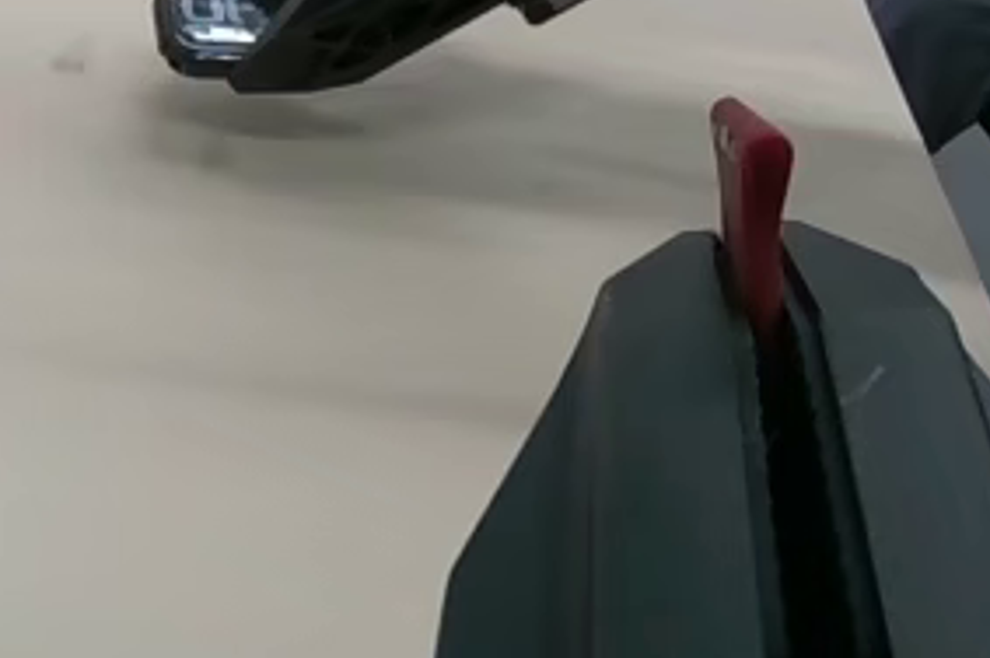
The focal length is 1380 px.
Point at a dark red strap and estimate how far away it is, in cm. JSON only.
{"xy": [750, 141], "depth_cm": 8.1}
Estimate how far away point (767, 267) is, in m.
0.082
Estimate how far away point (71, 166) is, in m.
0.322
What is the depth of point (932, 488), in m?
0.067
